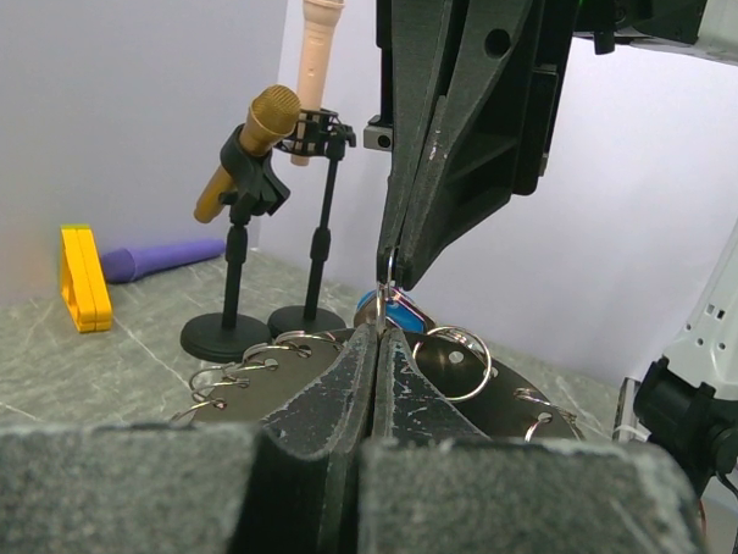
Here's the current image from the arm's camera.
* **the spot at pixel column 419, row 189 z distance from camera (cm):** 16
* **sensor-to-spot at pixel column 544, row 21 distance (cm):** 19
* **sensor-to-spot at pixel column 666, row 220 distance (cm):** 70
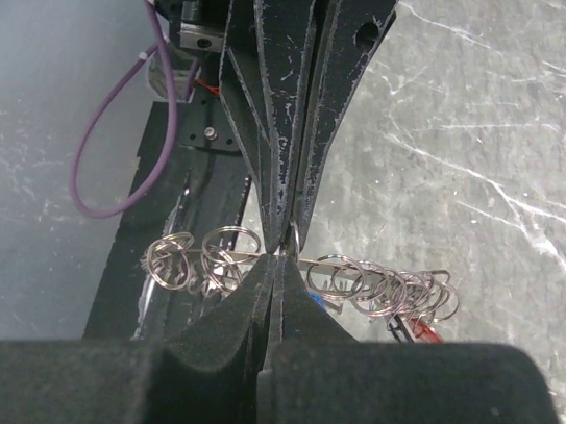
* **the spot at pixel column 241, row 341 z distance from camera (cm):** 8
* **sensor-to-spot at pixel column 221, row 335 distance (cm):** 8
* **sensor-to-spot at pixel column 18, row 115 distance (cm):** 52
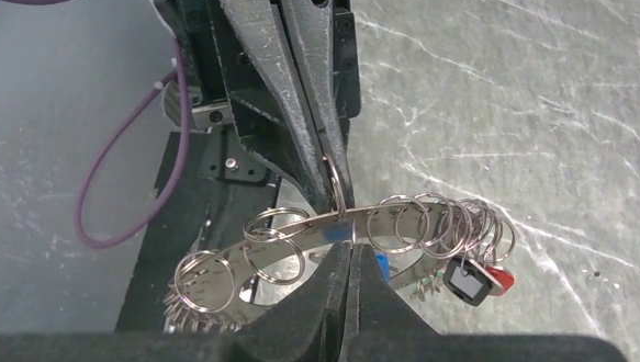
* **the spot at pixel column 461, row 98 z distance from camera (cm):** 49
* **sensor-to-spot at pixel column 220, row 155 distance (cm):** 50
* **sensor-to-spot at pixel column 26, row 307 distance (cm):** 47
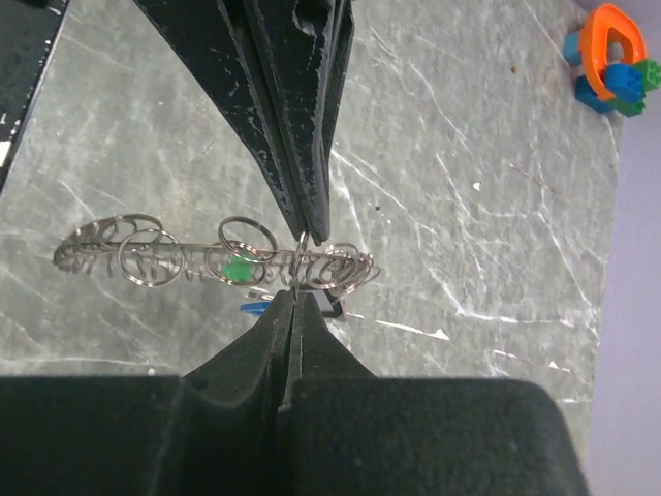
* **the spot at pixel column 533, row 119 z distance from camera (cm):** 59
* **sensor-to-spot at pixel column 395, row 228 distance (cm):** 47
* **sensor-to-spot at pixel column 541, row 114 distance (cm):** 60
